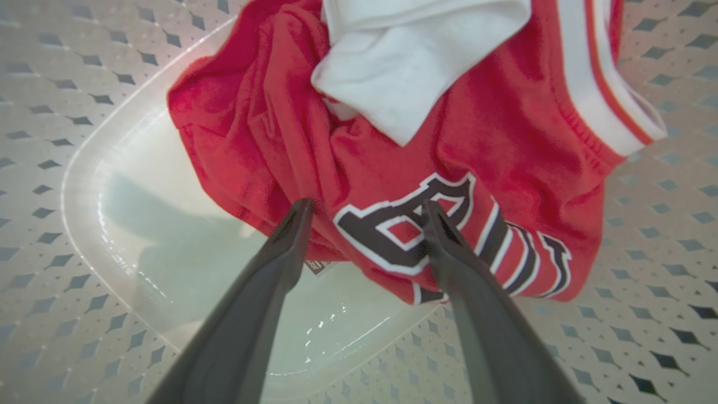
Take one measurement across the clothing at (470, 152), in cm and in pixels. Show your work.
True size ≈ 18.5 cm
Edge pixels: (188, 152), (634, 152)
Size in pixels = 634 − 188 = 446 px
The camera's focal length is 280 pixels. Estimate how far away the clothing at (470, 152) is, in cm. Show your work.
Distance = focal length × true size / size in pixels = 280 × 18.5 / 446 = 11.6 cm
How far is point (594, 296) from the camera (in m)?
0.130
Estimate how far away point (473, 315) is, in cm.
6.6
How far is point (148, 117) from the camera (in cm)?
12.5
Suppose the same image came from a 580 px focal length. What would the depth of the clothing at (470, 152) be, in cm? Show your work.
Distance = focal length × true size / size in pixels = 580 × 18.5 / 446 = 24.1 cm
